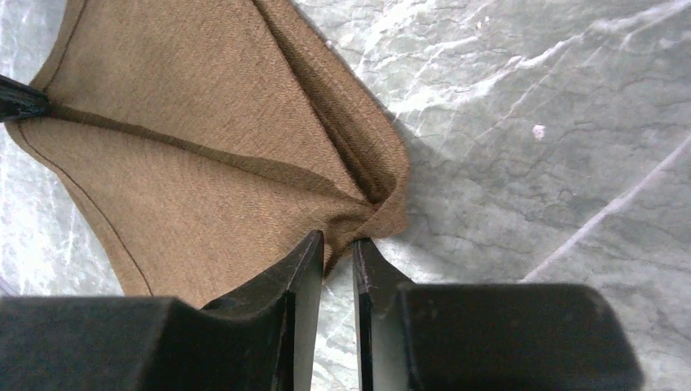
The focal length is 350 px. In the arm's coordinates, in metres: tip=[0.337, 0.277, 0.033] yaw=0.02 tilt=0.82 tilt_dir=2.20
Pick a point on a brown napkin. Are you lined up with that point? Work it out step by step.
Brown napkin: pixel (219, 144)
Where the gripper would land if lowered vertically: (363, 225)
Offset right in the picture ~ -0.088 m
Offset up in the picture ~ 0.034 m
Picture right, in the arm's axes = (cos(yaw), sin(yaw)) = (cos(0.02), sin(0.02)) = (1.000, 0.020)
Picture up, in the arm's axes = (-sin(yaw), cos(yaw)) = (-0.020, 1.000)
Move = offset right * picture right + offset up * picture up = -0.088 * (1.000, 0.020) + 0.034 * (-0.020, 1.000) = (-0.089, 0.032) m
New position = tip + move = (0.337, 0.277) + (-0.089, 0.032) = (0.248, 0.309) m
Distance to move = sqrt((-0.089)**2 + 0.032**2) = 0.095 m
Lined up (within 0.02 m)? 0.095 >= 0.02, so no
